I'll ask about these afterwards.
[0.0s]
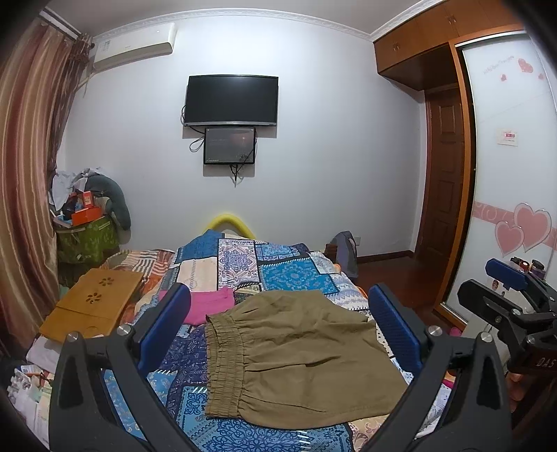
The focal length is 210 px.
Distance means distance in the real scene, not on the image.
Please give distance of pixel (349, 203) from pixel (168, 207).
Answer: That's roughly 5.3 ft.
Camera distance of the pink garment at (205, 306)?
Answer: Roughly 2.0 ft from the viewpoint.
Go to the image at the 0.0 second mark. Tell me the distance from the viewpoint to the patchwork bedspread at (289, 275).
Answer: The camera is 2.6 ft from the patchwork bedspread at (289, 275).
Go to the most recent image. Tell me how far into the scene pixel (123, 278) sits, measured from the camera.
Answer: Roughly 2.4 ft.
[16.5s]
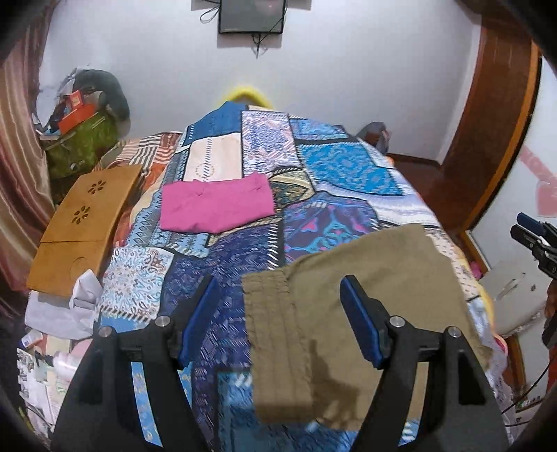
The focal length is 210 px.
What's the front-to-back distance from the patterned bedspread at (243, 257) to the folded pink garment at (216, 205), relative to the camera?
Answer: About 0.5 ft.
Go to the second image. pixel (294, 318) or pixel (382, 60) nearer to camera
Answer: Pretty sure it's pixel (294, 318).
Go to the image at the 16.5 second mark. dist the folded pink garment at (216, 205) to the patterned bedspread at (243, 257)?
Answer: 0.7 ft
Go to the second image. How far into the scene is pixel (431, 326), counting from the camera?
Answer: It's roughly 0.7 ft from the lens.
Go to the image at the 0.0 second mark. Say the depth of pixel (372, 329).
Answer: The camera is 1.5 ft from pixel (372, 329).
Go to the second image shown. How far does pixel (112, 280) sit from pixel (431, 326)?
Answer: It's about 1.6 ft.
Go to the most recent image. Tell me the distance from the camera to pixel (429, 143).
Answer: Close to 5.7 ft.
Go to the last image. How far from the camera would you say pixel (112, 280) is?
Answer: Approximately 0.9 ft.
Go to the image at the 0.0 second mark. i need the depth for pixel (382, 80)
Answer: It's roughly 5.5 ft from the lens.
